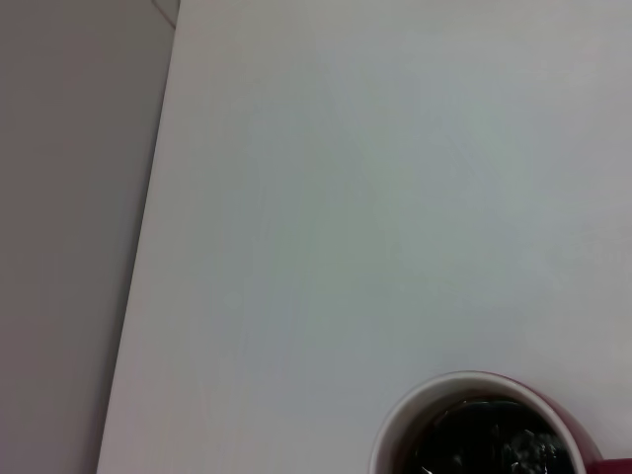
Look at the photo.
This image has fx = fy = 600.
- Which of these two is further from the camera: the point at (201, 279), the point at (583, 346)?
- the point at (201, 279)
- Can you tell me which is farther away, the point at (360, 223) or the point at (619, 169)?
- the point at (360, 223)
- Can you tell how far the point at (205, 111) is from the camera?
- 19.1 in
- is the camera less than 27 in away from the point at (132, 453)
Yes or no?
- yes
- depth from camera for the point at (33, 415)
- 14.4 in
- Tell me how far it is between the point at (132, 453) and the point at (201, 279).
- 4.6 in
